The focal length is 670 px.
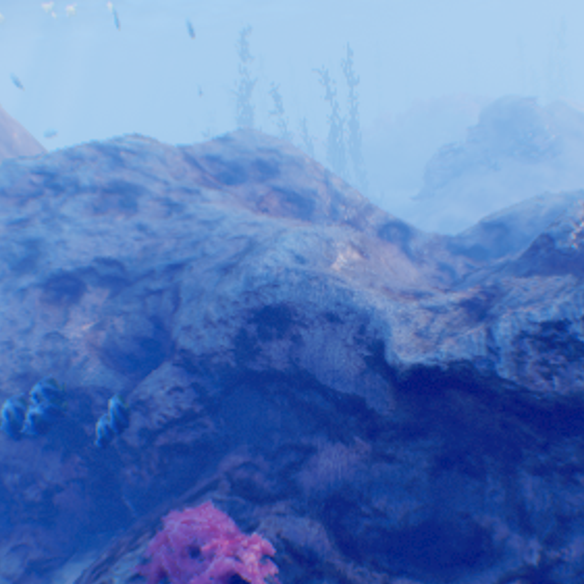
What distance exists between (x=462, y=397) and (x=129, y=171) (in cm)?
725

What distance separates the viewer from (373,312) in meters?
7.67

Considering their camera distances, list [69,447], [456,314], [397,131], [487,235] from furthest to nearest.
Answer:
[397,131] > [487,235] > [69,447] > [456,314]

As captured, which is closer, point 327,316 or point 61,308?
point 327,316

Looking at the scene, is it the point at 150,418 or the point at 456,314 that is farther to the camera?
the point at 150,418

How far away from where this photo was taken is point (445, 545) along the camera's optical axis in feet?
23.4

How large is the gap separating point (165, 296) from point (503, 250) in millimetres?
6403

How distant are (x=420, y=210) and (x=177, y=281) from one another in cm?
1792

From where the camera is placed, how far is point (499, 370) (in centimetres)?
638

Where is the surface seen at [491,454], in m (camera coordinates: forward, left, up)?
(6.94, -2.17, -1.78)

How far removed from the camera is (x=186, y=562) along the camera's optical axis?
6149 mm

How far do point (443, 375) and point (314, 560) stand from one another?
2.30 meters

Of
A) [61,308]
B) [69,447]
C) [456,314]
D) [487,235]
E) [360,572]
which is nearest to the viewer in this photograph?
[360,572]

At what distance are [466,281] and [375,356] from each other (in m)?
3.70

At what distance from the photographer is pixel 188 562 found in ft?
20.2

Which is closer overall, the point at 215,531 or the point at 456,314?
the point at 215,531

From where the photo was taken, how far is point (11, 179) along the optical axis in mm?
12067

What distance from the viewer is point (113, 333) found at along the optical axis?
943 centimetres

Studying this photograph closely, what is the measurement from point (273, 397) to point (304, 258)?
71.0 inches

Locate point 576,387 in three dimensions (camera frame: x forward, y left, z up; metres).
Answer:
(6.11, -2.73, -0.93)

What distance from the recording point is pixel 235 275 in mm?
8408

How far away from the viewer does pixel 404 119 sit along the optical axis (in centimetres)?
4182

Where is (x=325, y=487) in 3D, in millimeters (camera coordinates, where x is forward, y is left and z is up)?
(7408, -396, -2259)
